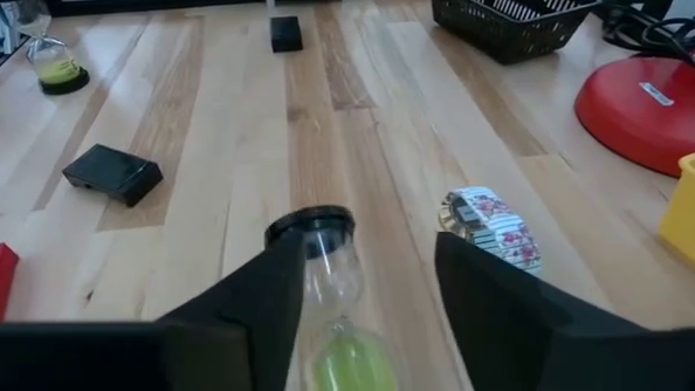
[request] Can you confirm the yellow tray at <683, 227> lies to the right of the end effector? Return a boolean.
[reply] true
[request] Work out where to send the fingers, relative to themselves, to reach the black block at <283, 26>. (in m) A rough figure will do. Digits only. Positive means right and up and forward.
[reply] -0.07, 0.07, 0.39
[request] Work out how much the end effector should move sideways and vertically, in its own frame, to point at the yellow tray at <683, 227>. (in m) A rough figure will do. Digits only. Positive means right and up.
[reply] 0.19, -0.05
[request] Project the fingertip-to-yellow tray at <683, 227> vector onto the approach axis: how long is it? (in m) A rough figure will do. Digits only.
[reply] 0.10
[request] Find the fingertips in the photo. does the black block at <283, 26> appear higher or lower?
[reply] higher
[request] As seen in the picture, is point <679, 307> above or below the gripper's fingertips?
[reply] below
